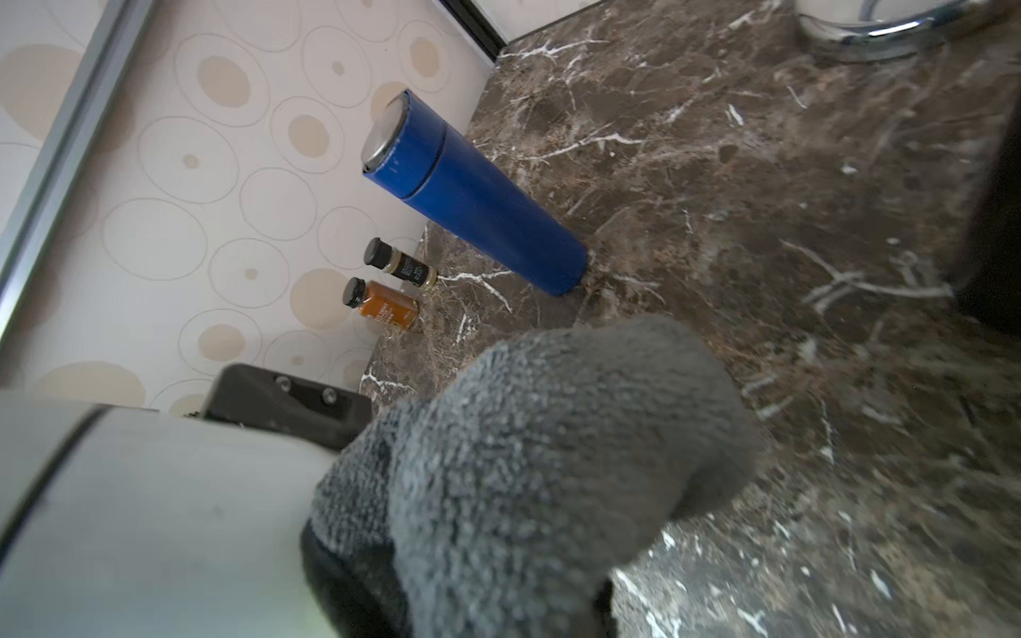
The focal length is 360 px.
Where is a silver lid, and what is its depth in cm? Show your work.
Location: (377, 144)
Edges: (364, 171), (404, 93)
Span in the image = sqrt((404 - 364)^2 + (171 - 93)^2) = 88 px
Real span: about 5.8 cm
Distance = focal length * real span / span in the image = 360 * 5.8 / 88 = 23.7 cm
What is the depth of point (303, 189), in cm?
58.1
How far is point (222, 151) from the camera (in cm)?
50.9
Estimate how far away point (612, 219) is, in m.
0.369
